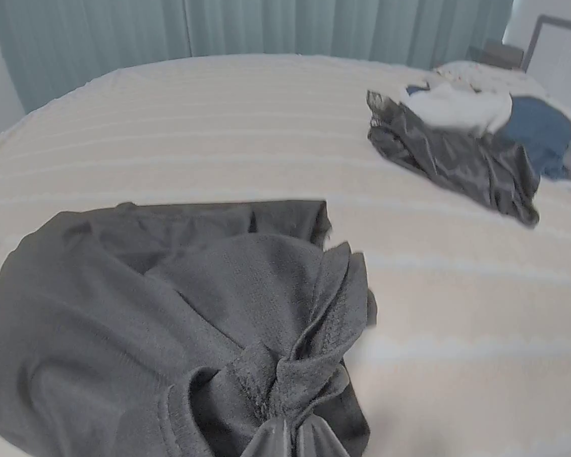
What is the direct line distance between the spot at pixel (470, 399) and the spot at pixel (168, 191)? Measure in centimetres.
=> 31.7 cm
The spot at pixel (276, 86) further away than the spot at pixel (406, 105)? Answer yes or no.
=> yes
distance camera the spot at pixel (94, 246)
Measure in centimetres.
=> 18.0 cm
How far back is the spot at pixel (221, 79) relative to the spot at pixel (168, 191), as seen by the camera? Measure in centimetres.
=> 39.8 cm
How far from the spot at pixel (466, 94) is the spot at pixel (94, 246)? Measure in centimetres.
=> 48.2 cm
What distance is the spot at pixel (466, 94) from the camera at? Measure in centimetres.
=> 32.3 cm
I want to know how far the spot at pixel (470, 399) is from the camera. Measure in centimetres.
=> 11.5 cm
